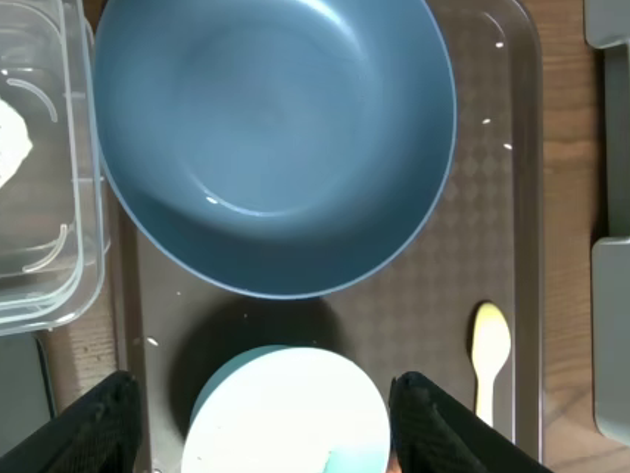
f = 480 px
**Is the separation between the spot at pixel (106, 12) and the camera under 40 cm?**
yes

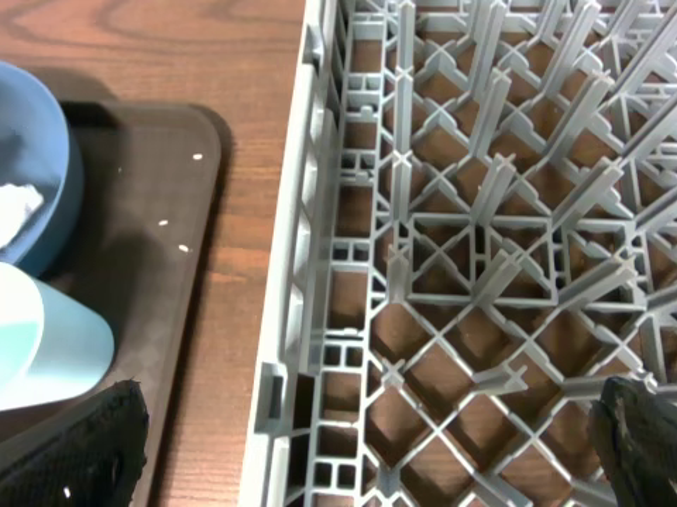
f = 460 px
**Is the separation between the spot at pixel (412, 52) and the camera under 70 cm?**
yes

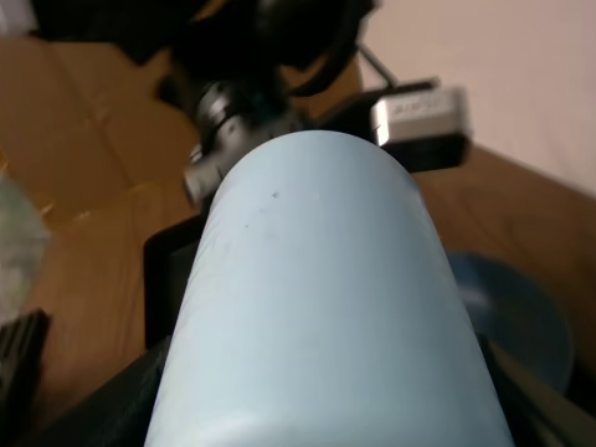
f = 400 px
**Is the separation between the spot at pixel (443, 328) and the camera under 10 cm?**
yes

